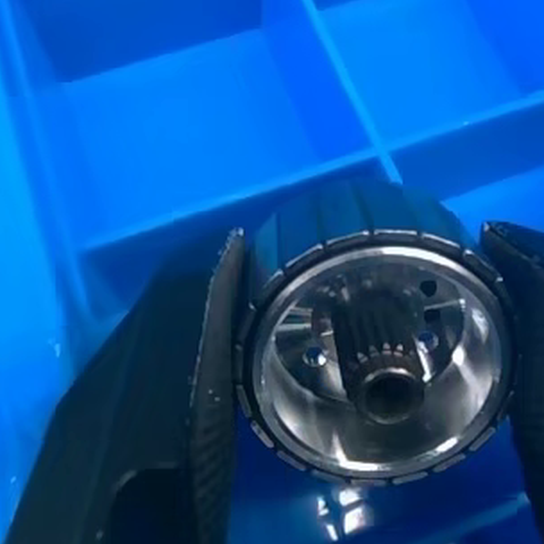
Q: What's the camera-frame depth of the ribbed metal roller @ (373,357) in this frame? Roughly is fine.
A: It's about 8 centimeters away.
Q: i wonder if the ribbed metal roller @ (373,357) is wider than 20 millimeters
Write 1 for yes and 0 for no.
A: 1
